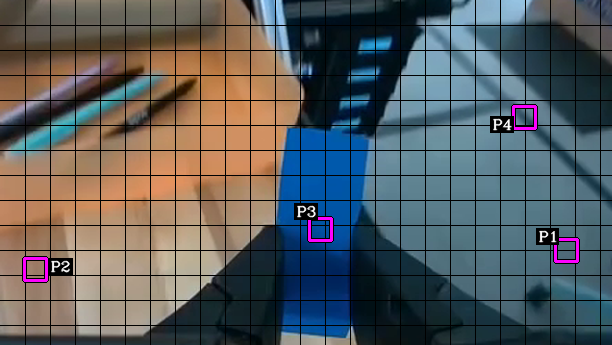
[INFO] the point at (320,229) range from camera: 99 millimeters
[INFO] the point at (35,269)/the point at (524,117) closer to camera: the point at (35,269)
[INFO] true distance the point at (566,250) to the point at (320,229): 1676 millimeters
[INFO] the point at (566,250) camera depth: 1521 millimeters
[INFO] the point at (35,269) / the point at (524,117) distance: 2069 millimeters
